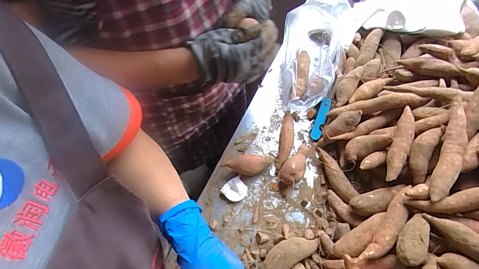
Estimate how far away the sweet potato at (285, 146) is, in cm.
53.1
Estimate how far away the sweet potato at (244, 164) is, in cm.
50.4
